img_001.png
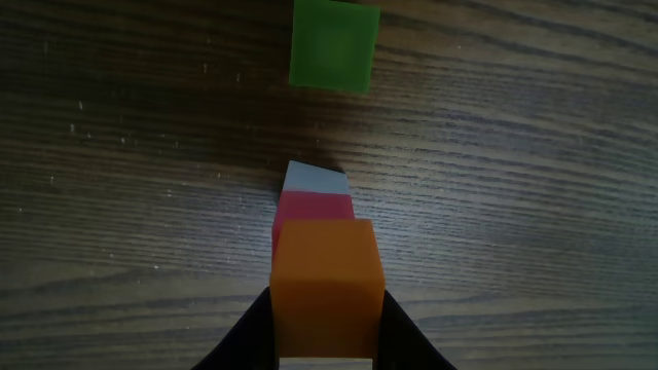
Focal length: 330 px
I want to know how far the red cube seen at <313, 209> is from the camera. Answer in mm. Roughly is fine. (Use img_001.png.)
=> It's about 110 millimeters away.
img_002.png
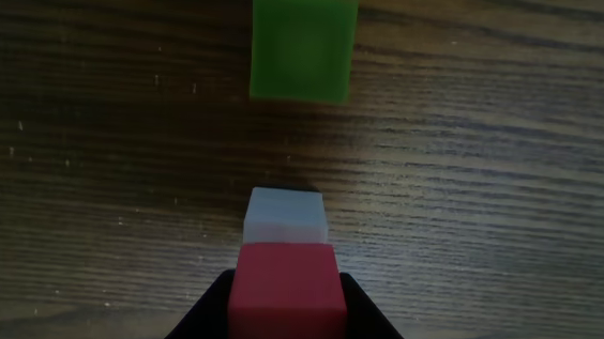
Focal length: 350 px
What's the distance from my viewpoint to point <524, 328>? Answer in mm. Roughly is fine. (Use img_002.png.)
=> Looks like 155 millimeters.
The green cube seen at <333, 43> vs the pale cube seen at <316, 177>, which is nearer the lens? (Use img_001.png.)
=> The green cube is nearer.
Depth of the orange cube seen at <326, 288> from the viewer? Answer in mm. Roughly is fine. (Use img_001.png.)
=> Close to 77 millimeters.
